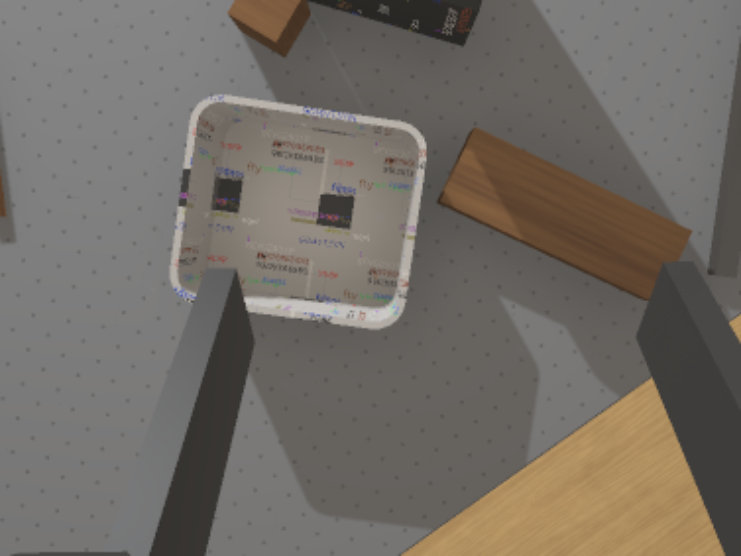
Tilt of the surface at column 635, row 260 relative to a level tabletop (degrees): 0 deg
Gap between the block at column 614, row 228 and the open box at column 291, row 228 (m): 0.012 metres
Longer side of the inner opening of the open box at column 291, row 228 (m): 0.110 metres
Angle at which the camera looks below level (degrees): 85 deg
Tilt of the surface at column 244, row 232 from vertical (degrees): 90 deg
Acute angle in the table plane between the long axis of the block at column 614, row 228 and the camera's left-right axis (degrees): 25 deg
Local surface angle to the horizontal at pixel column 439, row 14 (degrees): 90 deg
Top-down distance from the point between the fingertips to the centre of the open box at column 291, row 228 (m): 0.061 metres
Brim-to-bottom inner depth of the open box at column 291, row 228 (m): 0.051 metres
